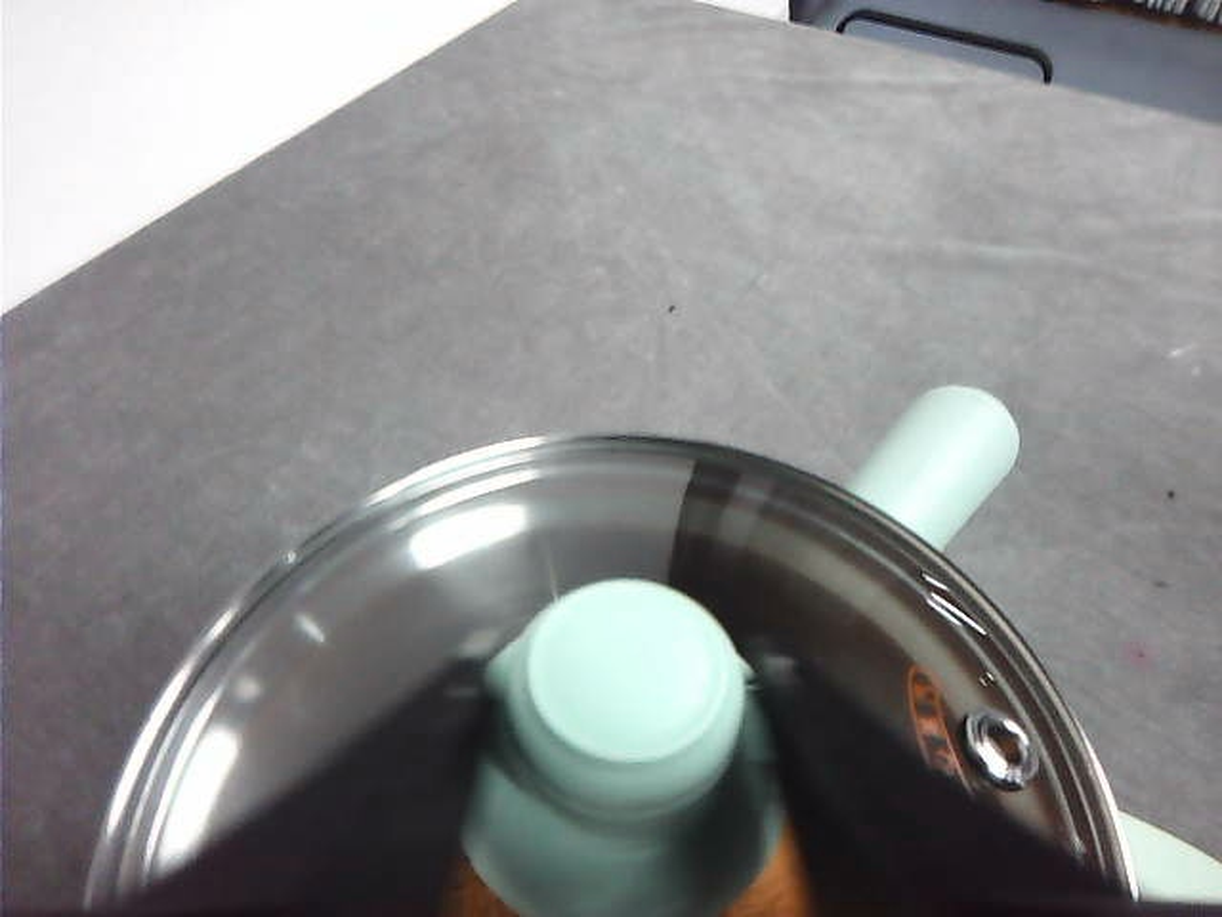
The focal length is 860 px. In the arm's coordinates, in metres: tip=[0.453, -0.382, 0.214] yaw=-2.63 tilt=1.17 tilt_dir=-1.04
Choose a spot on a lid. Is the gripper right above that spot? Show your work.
Lid: pixel (468, 545)
Going straight down, the gripper lands at: (632, 667)
Gap right in the picture ≈ -0.033 m
Gap up in the picture ≈ 0.045 m
Picture right, in the arm's axes = (cos(yaw), sin(yaw)) = (cos(-2.63), sin(-2.63)) = (-0.872, -0.490)
Picture up, in the arm's axes = (-sin(yaw), cos(yaw)) = (0.490, -0.872)
Move = gap right × picture right + gap up × picture up = -0.033 × (-0.872, -0.490) + 0.045 × (0.490, -0.872) = (0.051, -0.023) m
Goal = tip + move = (0.453, -0.382) + (0.051, -0.023) = (0.504, -0.405) m
Distance to move = √(0.051² + (-0.023)²) = 0.056 m
Lined up (within 0.02 m)? 0.056 ≥ 0.02, so no
